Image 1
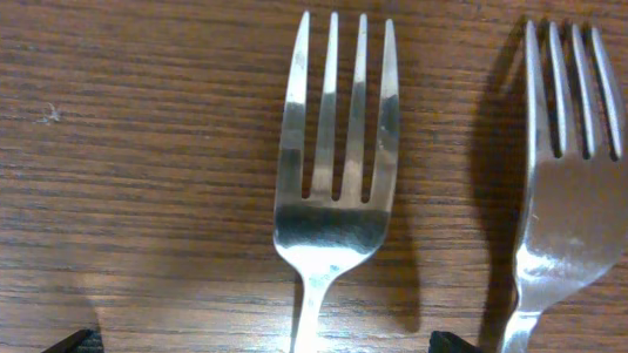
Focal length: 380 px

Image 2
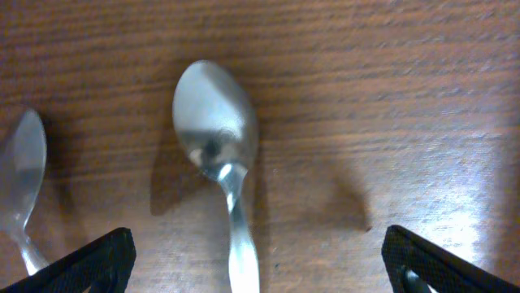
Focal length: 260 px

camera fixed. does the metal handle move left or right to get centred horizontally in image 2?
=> Right.
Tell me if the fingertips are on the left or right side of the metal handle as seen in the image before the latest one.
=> Left.
